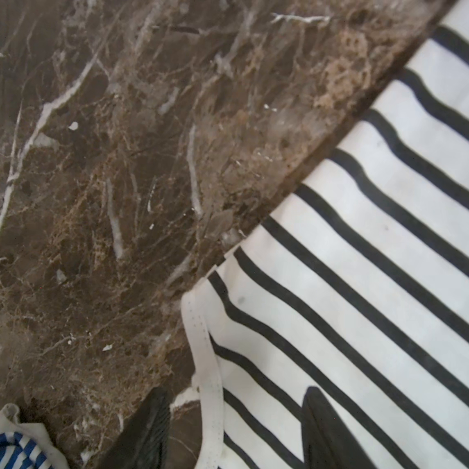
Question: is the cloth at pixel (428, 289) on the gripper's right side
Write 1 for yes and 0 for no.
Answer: 1

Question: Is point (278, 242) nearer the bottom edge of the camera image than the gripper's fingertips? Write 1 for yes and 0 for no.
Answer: 0

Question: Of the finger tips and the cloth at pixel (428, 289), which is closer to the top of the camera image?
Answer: the cloth at pixel (428, 289)

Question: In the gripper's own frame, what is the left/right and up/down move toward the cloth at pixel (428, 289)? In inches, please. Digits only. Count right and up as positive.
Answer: [3.1, 0.9]

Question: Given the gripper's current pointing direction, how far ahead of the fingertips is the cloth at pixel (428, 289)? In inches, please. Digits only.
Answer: 1.2

